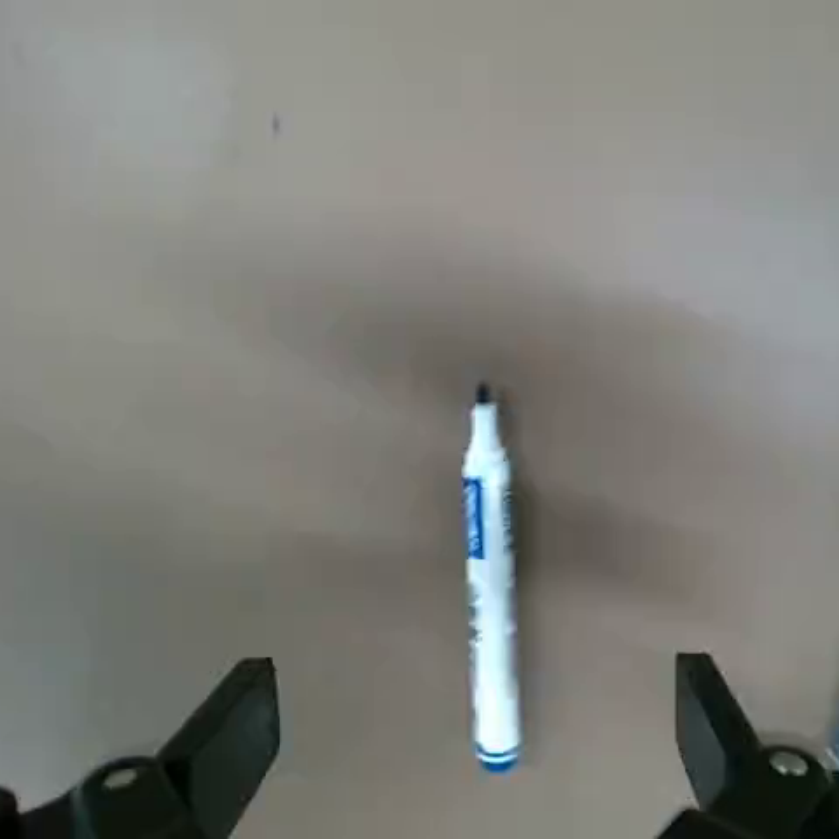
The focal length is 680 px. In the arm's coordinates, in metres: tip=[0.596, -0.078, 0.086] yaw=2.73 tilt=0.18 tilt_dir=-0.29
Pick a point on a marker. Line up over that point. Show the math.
Marker: at (495, 726)
Where the gripper would land: (538, 545)
Error right in the image ≈ -0.015 m
Error up in the image ≈ -0.064 m
Image right, in the arm's axes = (cos(yaw), sin(yaw)) = (cos(2.73), sin(2.73)) = (-0.916, 0.400)
Image up, in the arm's axes = (-sin(yaw), cos(yaw)) = (-0.400, -0.916)
Move = error right * image right + error up * image up = -0.015 * (-0.916, 0.400) + (-0.064) * (-0.400, -0.916) = (0.039, 0.053) m
Goal = tip + move = (0.596, -0.078) + (0.039, 0.053) = (0.635, -0.025) m
Length of the move = sqrt(0.039^2 + 0.053^2) = 0.066 m
Already lined up (within 0.02 m)? 0.066 >= 0.02, so no
